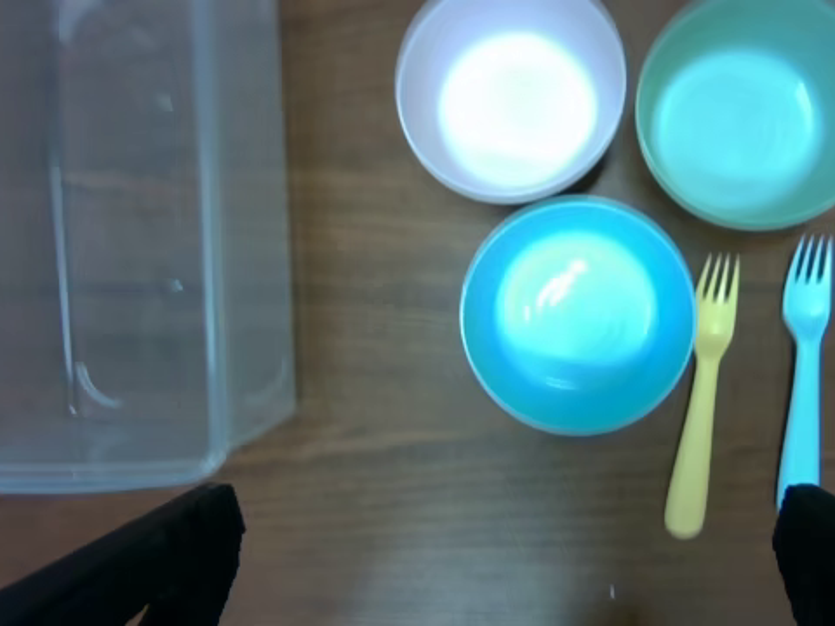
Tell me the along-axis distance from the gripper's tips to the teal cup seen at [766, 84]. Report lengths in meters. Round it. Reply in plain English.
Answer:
Along the gripper's pointing direction, the teal cup seen at [766, 84] lies ahead of the fingertips by 0.27 meters.
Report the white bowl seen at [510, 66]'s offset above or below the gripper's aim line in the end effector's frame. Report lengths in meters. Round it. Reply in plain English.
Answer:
The TCP, moving up or down in the end effector's frame to center on the white bowl seen at [510, 66], needs to go 0.06 meters up.
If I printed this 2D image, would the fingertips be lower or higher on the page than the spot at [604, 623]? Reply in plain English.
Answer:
The fingertips are higher in the 2D image.
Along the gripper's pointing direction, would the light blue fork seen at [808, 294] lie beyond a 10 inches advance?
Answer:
no
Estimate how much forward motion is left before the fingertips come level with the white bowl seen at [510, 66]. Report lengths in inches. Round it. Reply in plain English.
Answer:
The white bowl seen at [510, 66] lies ahead of the gripper tips, along the gripper axis, by 11 inches.
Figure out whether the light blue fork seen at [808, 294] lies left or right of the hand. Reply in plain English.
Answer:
To grasp the light blue fork seen at [808, 294], the jaws have to slide right.
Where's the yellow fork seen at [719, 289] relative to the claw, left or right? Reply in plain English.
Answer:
Relative to the gripper, the yellow fork seen at [719, 289] is on the right.
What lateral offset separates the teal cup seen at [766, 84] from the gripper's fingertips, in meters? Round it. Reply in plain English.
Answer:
The left/right gap between the gripper fingers and the teal cup seen at [766, 84] measures 0.15 meters to the right.
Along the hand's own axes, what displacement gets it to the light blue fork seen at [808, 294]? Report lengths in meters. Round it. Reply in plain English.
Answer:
Measured from the fingertips in the end effector's frame, the light blue fork seen at [808, 294] lies 0.17 meters to the right, 0.05 meters down and 0.22 meters forward.
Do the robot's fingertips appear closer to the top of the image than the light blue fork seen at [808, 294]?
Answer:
No.
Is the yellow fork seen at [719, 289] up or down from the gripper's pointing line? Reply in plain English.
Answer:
To aim directly at the yellow fork seen at [719, 289], the end effector must shift, in its own frame, down.
